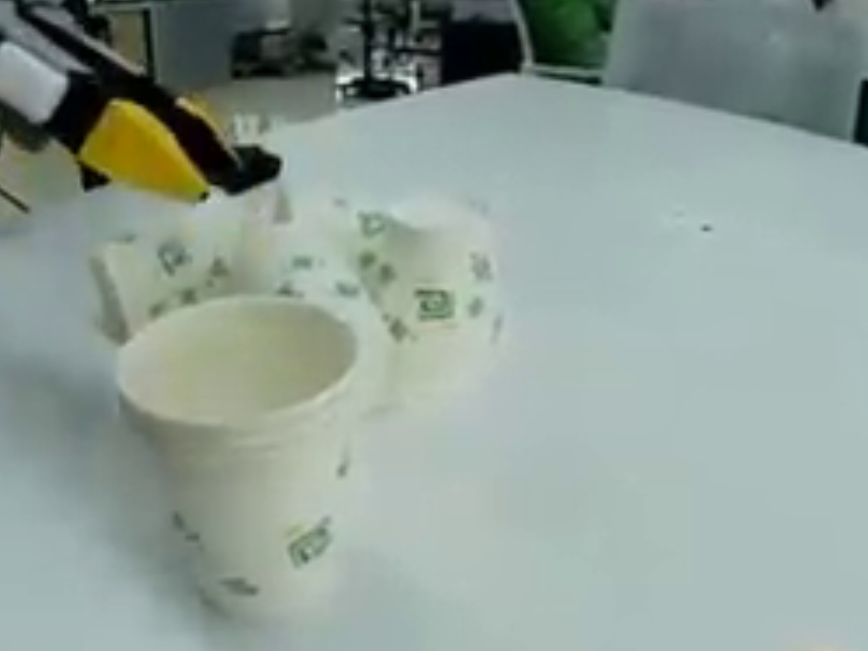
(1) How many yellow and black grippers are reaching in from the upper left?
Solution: There is one.
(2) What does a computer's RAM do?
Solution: It temporarily holds the data and programs the computer is using.
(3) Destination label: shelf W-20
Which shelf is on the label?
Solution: Shelf W-20
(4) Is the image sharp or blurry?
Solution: Somewhat blurry
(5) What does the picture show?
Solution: White paper cups with green printed marks sit on a pale table, with a black and yellow gripper reaching in from the upper left.
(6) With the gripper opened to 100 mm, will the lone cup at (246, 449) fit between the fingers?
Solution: yes
